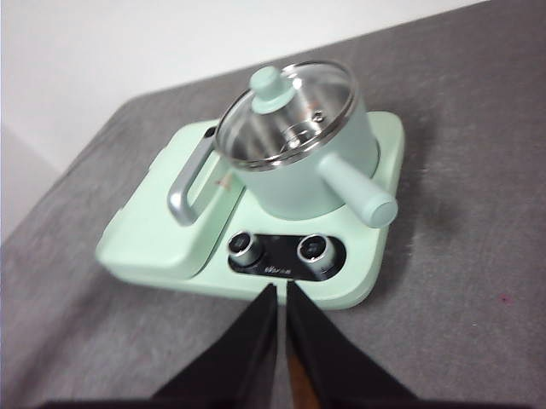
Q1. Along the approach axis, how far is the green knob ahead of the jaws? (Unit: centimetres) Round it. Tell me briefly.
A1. 28cm.

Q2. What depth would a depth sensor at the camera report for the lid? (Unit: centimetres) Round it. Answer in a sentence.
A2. The camera is 37cm from the lid.

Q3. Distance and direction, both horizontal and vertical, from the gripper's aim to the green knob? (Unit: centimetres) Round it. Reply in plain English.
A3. Needs 1cm left and 4cm up to point at the green knob.

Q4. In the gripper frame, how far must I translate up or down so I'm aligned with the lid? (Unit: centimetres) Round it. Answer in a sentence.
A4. Shift 2cm up to line up.

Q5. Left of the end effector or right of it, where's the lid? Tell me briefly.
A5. Right, as far as I can tell.

